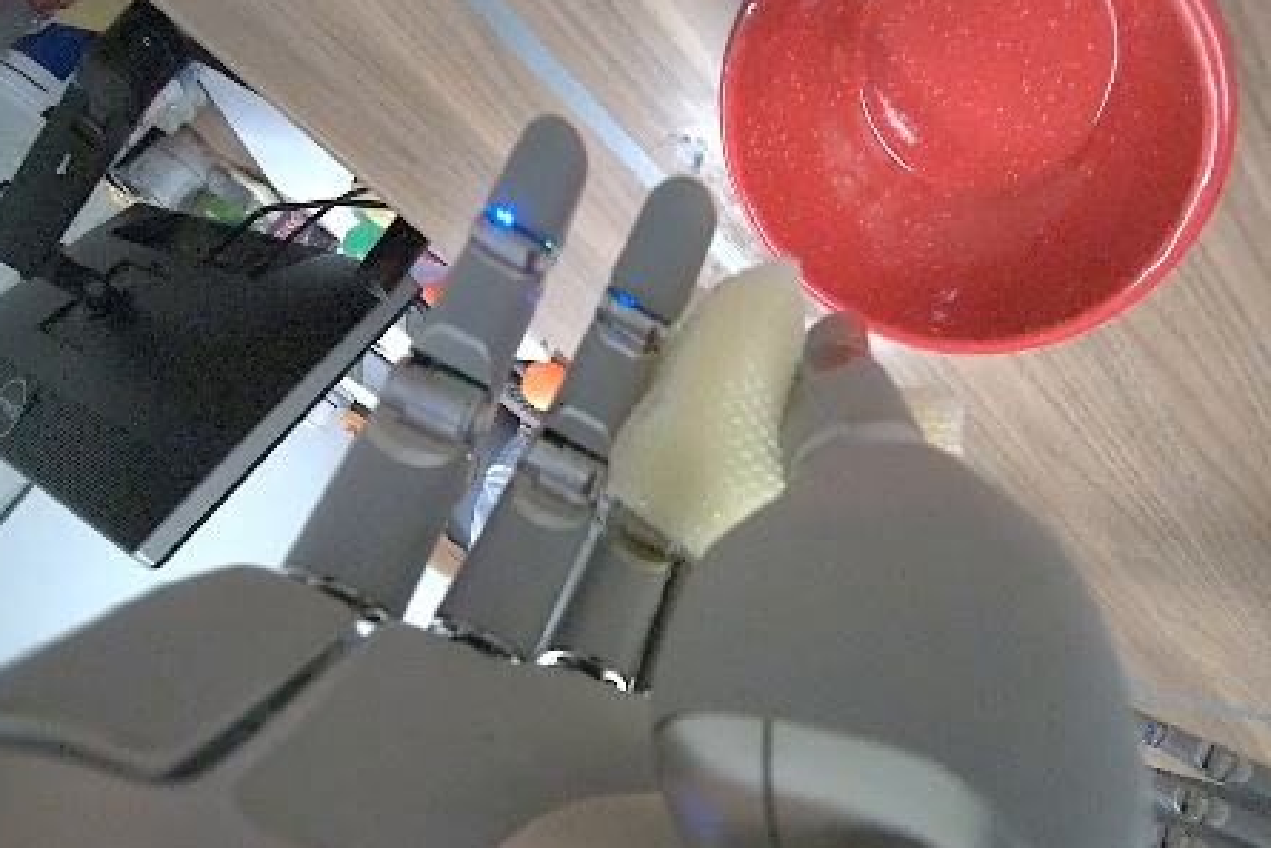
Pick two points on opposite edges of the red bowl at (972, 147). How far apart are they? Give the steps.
Physical span ~ 15.7 cm
Opposite edges: (729, 174), (1226, 174)
Span in the image = 1226 - 729 = 497 px
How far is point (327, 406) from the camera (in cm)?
189.7
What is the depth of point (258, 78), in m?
0.46
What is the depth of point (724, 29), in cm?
26.3
